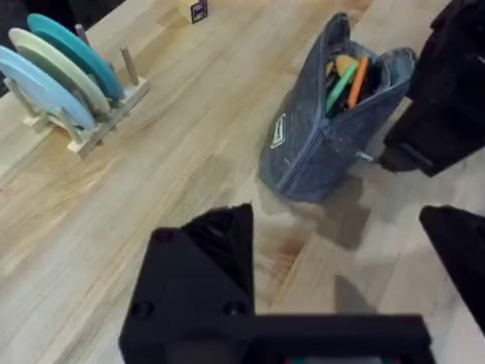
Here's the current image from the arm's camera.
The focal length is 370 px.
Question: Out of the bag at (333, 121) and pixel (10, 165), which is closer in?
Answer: The bag at (333, 121)

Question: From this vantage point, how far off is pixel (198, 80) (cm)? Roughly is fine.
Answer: Approximately 49 centimetres

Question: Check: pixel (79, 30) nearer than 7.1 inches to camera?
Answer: No

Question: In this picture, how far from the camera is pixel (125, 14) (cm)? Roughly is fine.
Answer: Approximately 55 centimetres

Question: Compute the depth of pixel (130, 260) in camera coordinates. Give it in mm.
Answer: Approximately 368 millimetres

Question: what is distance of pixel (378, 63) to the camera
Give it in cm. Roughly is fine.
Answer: Approximately 46 centimetres

